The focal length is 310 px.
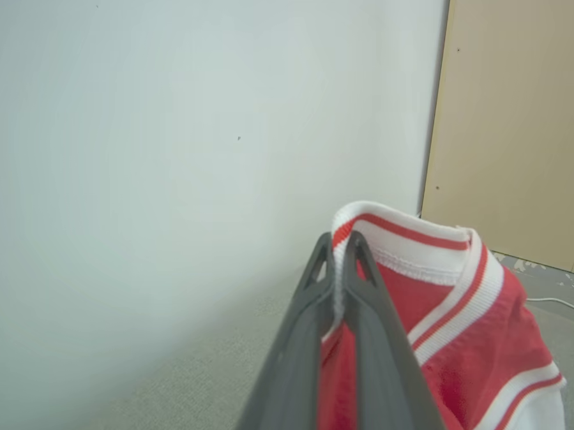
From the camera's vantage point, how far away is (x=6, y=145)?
34.7 centimetres

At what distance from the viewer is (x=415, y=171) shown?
3.540ft

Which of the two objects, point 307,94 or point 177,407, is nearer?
point 177,407

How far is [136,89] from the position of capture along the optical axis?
42.3 centimetres

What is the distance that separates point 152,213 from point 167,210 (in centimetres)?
2.3

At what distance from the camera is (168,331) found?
52.9 centimetres

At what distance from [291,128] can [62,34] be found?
0.36 m

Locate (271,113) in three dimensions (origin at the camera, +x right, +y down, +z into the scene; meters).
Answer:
(-0.027, -0.184, 0.583)

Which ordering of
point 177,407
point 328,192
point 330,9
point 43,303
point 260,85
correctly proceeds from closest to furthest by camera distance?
point 177,407
point 43,303
point 260,85
point 330,9
point 328,192

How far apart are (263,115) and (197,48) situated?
0.482 ft

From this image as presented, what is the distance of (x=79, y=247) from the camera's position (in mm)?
414

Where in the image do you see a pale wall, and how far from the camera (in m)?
(150,149), 0.453 m

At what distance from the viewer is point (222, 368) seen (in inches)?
12.55

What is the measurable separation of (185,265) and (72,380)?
20.9 cm

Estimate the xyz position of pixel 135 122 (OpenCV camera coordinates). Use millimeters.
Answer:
(-192, -118, 431)

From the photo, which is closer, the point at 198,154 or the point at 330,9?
the point at 198,154

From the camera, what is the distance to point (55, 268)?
0.40 meters

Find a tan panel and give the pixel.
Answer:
[564,131]

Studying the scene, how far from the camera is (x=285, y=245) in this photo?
69.7 cm
